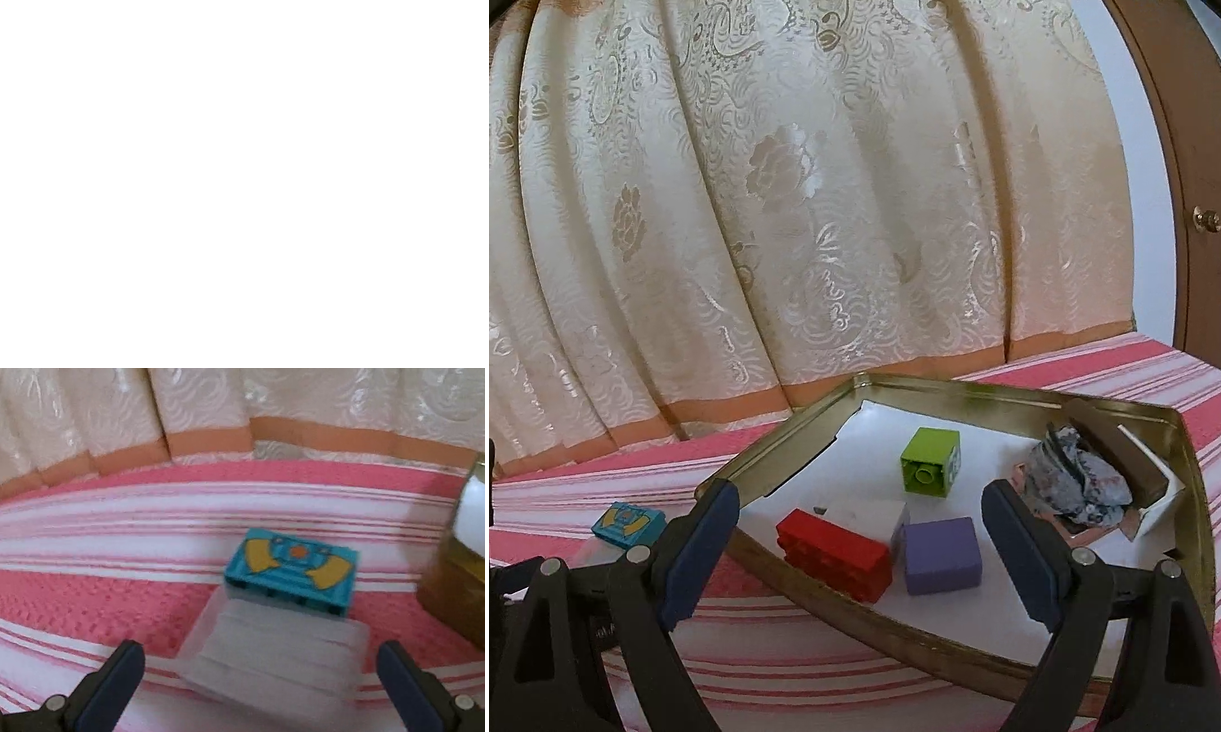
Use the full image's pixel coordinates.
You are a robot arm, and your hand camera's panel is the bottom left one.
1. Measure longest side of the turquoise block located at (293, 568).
Approx. 2.5 in
